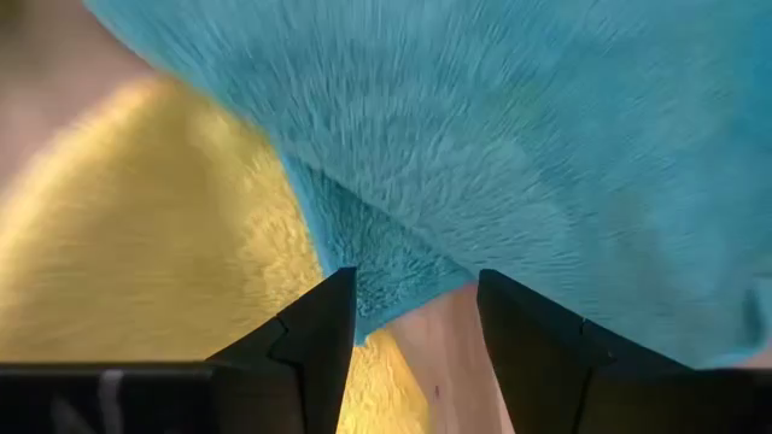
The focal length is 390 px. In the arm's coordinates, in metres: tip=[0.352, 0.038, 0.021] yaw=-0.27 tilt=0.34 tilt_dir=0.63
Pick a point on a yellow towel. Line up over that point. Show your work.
Yellow towel: pixel (157, 252)
Where the gripper would land: (393, 261)
Error right in the image ≈ -0.082 m
Error up in the image ≈ 0.006 m
Image right, in the arm's axes = (cos(yaw), sin(yaw)) = (cos(-0.27), sin(-0.27)) = (0.964, -0.267)
Image up, in the arm's axes = (-sin(yaw), cos(yaw)) = (0.267, 0.964)
Move = error right × image right + error up × image up = -0.082 × (0.964, -0.267) + 0.006 × (0.267, 0.964) = (-0.077, 0.028) m
New position = tip + move = (0.352, 0.038) + (-0.077, 0.028) = (0.275, 0.066) m
Distance to move = √((-0.077)² + 0.028²) = 0.082 m
Already lined up (within 0.02 m)? 0.082 ≥ 0.02, so no
